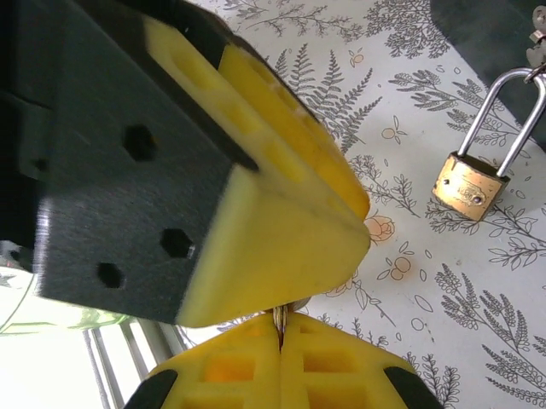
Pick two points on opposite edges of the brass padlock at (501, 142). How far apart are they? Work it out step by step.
Real span ≈ 2.5 cm
Opposite edges: (472, 125), (518, 153)
Span in the image = √((518 - 472)² + (153 - 125)²) = 54 px
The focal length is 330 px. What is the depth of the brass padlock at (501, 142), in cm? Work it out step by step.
Depth = focal length · real span / span in the image = 330 · 2.5 / 54 = 15.3 cm
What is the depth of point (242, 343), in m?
0.074
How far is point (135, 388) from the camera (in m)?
0.244
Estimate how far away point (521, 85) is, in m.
0.164
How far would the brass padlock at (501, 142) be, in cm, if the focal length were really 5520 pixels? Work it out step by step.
Depth = focal length · real span / span in the image = 5520 · 2.5 / 54 = 255.6 cm
